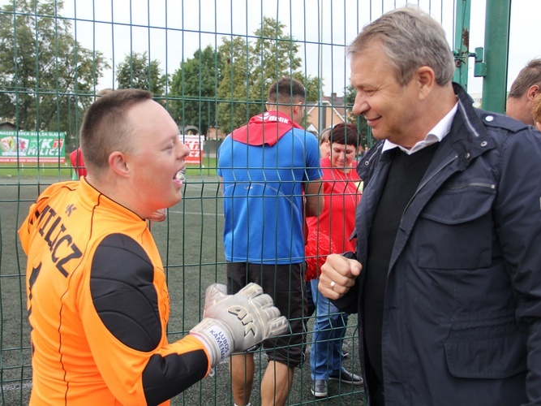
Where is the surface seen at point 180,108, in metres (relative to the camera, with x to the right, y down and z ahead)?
(-0.54, -0.56, 3.02)

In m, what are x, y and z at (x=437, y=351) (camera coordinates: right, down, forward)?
(0.52, 0.46, 1.57)

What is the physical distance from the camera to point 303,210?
349 cm

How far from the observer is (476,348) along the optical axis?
152cm

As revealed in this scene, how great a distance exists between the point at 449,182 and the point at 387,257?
1.31 feet

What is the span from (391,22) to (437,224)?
0.67m

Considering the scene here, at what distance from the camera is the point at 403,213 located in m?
1.71

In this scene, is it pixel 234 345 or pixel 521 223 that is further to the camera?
pixel 234 345

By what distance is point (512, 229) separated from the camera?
4.70ft

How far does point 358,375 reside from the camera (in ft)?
15.0

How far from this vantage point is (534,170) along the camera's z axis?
1.43 meters

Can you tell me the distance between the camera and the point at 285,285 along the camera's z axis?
3.49 m

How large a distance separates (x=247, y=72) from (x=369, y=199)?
131cm

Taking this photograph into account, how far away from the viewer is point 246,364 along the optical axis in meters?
3.56

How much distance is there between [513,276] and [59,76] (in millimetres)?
2400

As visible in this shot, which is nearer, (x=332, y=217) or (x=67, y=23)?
(x=67, y=23)

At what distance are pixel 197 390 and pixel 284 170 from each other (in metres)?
2.05

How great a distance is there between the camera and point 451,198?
1.54 metres

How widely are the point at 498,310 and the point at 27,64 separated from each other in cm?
249

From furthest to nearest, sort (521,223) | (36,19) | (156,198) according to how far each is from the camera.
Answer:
(36,19), (156,198), (521,223)

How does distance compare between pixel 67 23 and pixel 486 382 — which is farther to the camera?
pixel 67 23

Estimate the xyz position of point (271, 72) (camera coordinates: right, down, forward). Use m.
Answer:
(0.00, -0.82, 3.21)

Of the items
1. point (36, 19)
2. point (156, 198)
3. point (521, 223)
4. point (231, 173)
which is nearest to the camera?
point (521, 223)
